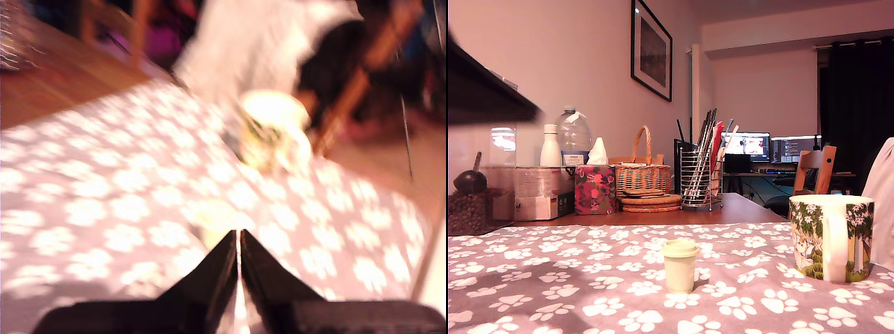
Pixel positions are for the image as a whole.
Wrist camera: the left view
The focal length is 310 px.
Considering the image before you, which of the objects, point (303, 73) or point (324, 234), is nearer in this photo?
point (324, 234)

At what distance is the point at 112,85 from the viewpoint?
1.816 ft

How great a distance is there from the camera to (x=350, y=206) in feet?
1.251

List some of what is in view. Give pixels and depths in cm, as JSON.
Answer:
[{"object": "coffee cup", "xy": [273, 132], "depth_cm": 37.3}, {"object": "coffee capsule", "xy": [217, 217], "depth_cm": 33.7}]

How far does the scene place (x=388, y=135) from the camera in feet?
7.063

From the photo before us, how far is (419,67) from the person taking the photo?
1.169 ft

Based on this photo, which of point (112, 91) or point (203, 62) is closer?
point (112, 91)

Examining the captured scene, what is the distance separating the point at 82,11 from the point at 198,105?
0.706 meters

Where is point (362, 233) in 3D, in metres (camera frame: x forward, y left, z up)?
(0.347, -0.151, -0.071)

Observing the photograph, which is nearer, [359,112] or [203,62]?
[203,62]

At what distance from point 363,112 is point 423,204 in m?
0.819

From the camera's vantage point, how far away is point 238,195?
0.365 m

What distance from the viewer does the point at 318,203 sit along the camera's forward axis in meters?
0.378

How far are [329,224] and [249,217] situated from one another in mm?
91

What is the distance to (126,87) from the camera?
21.83 inches

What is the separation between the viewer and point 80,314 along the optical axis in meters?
0.056

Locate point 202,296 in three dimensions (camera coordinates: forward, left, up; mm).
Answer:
(78, 6, -32)

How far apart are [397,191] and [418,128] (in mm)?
939
